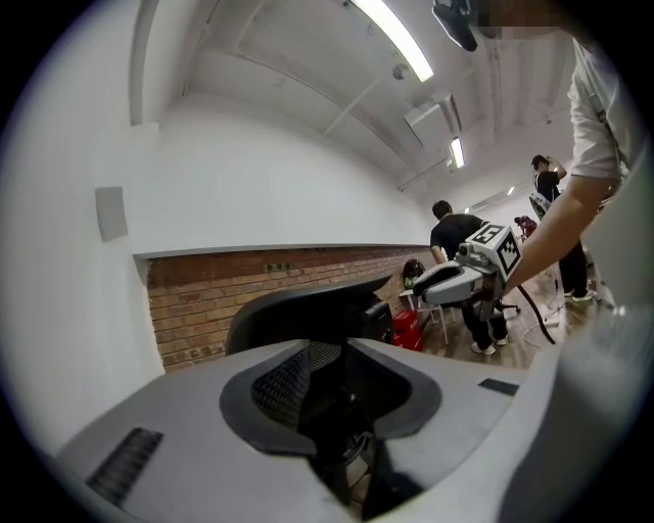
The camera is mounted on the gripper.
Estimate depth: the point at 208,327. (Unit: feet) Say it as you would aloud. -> Two feet.
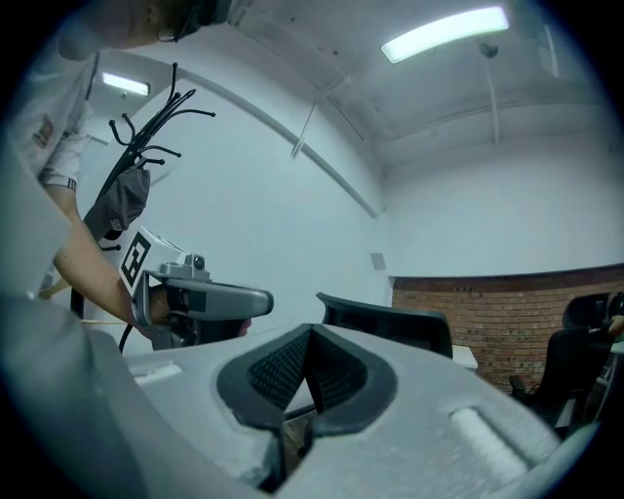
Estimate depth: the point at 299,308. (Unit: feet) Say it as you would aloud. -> Three feet.
